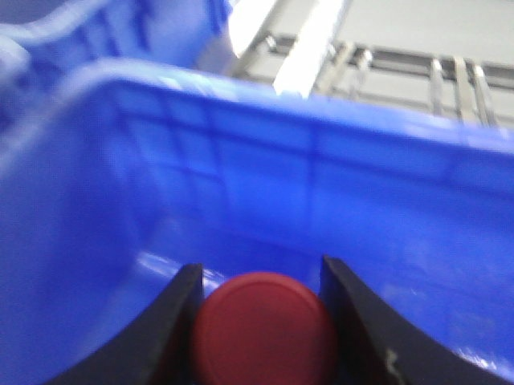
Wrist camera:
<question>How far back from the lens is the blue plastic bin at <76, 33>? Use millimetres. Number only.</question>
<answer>291</answer>
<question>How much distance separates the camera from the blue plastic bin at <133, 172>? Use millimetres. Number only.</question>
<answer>292</answer>
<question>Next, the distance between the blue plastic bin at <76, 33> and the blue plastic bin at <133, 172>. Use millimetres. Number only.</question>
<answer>110</answer>
